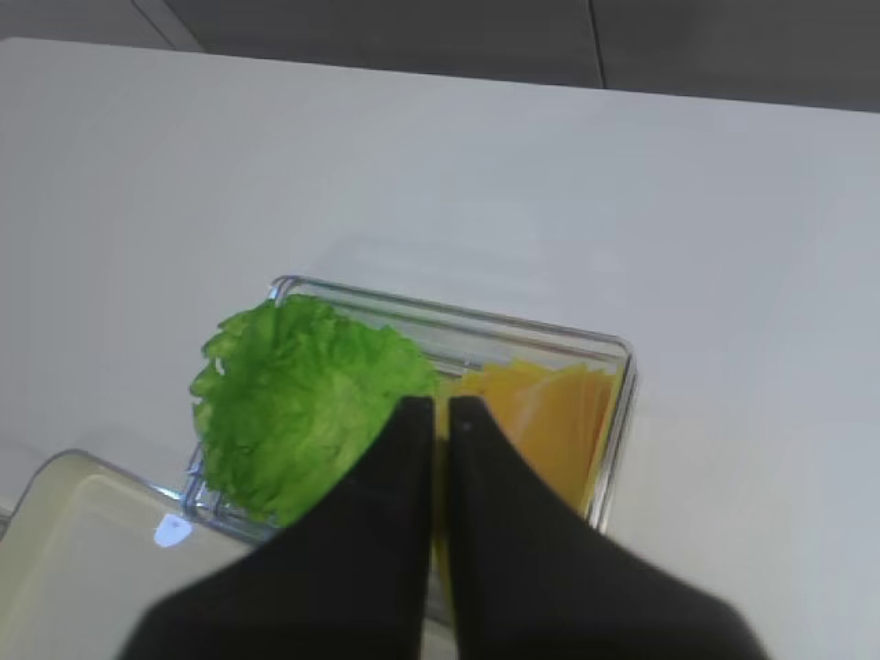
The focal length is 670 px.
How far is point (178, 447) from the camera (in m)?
0.432
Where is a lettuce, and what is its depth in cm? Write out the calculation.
Location: (300, 384)
Endpoints: (205, 473), (362, 323)
Span in the image = √((362 - 205)² + (473 - 323)²) = 217 px
Physical span ≈ 11.2 cm
Depth = focal length × physical span / span in the image = 670 × 11.2 / 217 = 34.6 cm
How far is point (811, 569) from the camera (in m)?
0.294
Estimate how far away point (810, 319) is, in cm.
33.7
